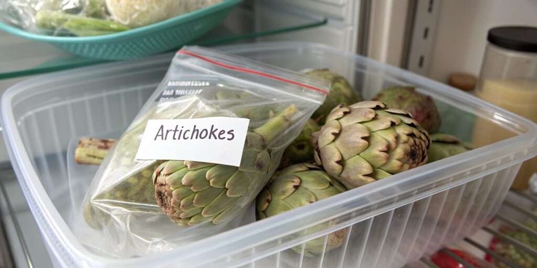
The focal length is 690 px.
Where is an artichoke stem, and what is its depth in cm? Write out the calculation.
Location: (276, 125)
Edges: (261, 136), (296, 108)
Apparent size = sqrt((296 - 261)**2 + (136 - 108)**2) = 45 px
Physical size ~ 4.6 cm
Depth = focal length * physical size / apparent size = 690 * 4.6 / 45 = 70.5 cm
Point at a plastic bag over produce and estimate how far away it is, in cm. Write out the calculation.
Location: (194, 181)
Edges: (89, 246), (293, 72)
Apparent size = sqrt((293 - 89)**2 + (246 - 72)**2) = 268 px
Physical size ~ 26.5 cm
Depth = focal length * physical size / apparent size = 690 * 26.5 / 268 = 68.2 cm
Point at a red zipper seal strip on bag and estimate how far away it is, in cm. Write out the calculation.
Location: (251, 70)
Edges: (177, 51), (328, 92)
Apparent size = sqrt((328 - 177)**2 + (92 - 51)**2) = 156 px
Physical size ~ 18.0 cm
Depth = focal length * physical size / apparent size = 690 * 18.0 / 156 = 79.6 cm
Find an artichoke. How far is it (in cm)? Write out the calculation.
Location: (219, 180)
Edges: (163, 210), (295, 110)
Apparent size = sqrt((295 - 163)**2 + (210 - 110)**2) = 166 px
Physical size ~ 15.5 cm
Depth = focal length * physical size / apparent size = 690 * 15.5 / 166 = 64.4 cm
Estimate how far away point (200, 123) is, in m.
0.674
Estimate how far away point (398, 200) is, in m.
0.658
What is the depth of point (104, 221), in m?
0.678
